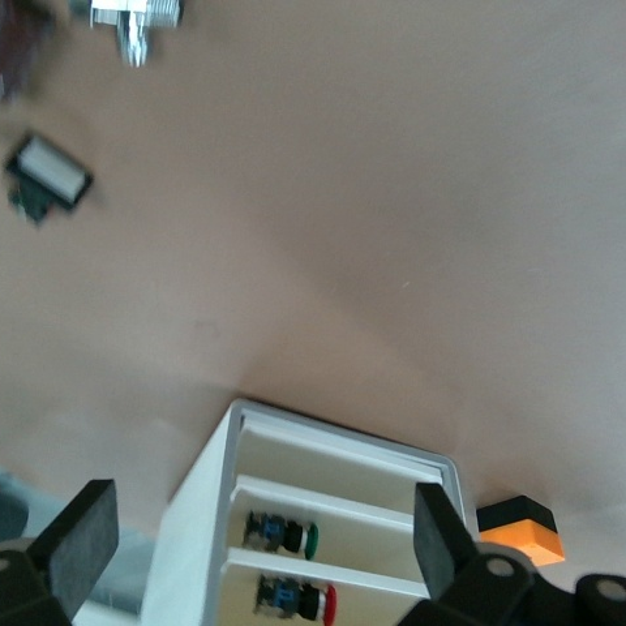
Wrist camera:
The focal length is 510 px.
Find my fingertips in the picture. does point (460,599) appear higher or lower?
Lower

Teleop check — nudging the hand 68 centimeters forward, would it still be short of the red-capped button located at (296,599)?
Nope

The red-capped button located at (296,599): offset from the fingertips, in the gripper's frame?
0.9 centimeters right, 23.6 centimeters down and 30.1 centimeters forward

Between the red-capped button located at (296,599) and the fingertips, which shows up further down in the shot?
The red-capped button located at (296,599)

